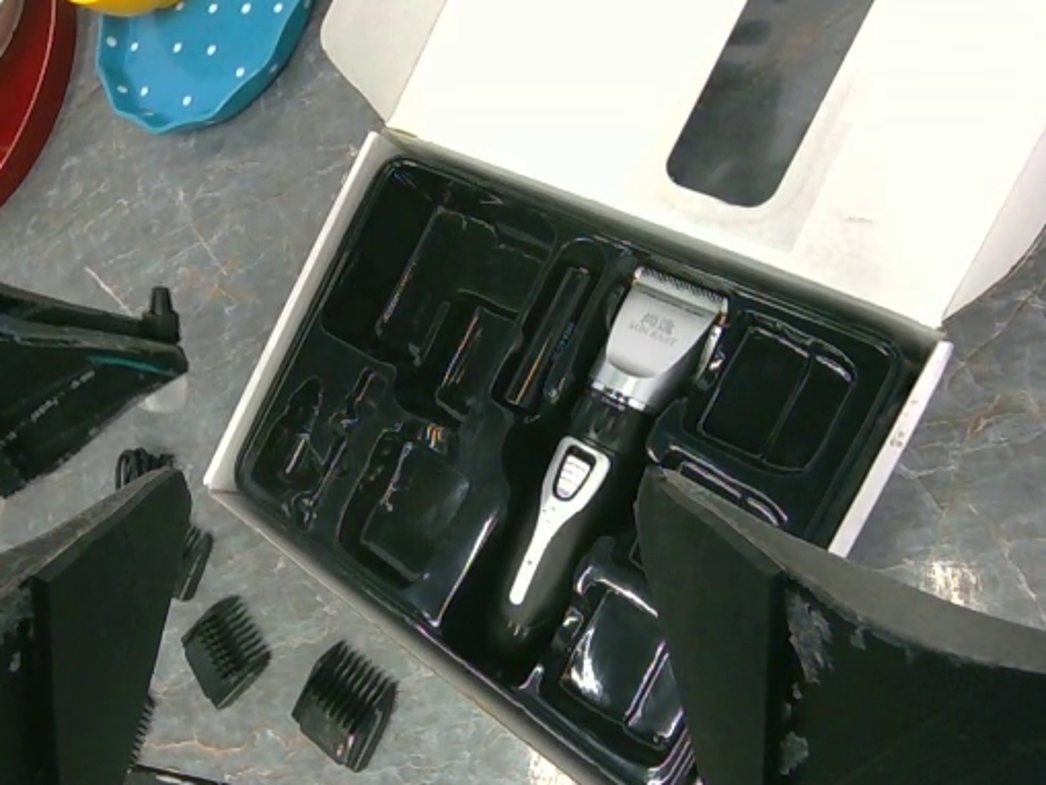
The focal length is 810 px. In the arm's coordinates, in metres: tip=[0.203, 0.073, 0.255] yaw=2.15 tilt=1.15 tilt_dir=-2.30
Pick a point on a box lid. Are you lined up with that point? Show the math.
Box lid: pixel (537, 27)
Where the gripper would land, going straight down: (692, 521)
Error right in the picture ≈ -0.040 m
Error up in the picture ≈ 0.221 m
Picture right, in the arm's axes = (cos(yaw), sin(yaw)) = (cos(2.15), sin(2.15)) = (-0.547, 0.837)
Picture up, in the arm's axes = (-sin(yaw), cos(yaw)) = (-0.837, -0.547)
Move = error right · picture right + error up · picture up = -0.040 · (-0.547, 0.837) + 0.221 · (-0.837, -0.547) = (-0.163, -0.154) m
New position = tip + move = (0.203, 0.073) + (-0.163, -0.154) = (0.040, -0.081) m
Distance to move = √((-0.163)² + (-0.154)²) = 0.224 m
Lined up (within 0.02 m)? 0.224 ≥ 0.02, so no
